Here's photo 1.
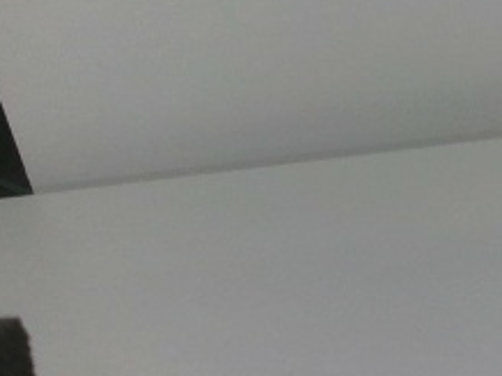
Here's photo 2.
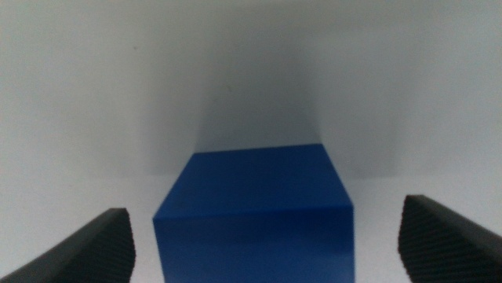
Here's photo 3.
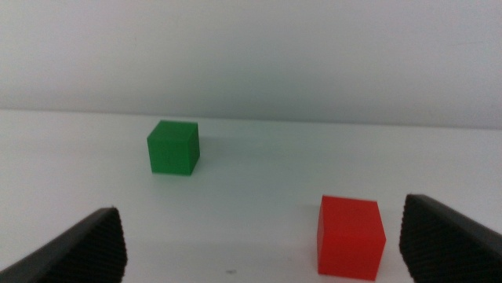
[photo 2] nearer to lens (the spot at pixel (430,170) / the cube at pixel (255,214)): The cube at pixel (255,214)
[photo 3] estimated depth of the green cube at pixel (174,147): 17 inches
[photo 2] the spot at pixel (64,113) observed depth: 6 inches
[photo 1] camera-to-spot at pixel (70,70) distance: 25 inches
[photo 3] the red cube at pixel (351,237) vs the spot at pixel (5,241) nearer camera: The red cube at pixel (351,237)
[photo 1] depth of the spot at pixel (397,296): 18 inches
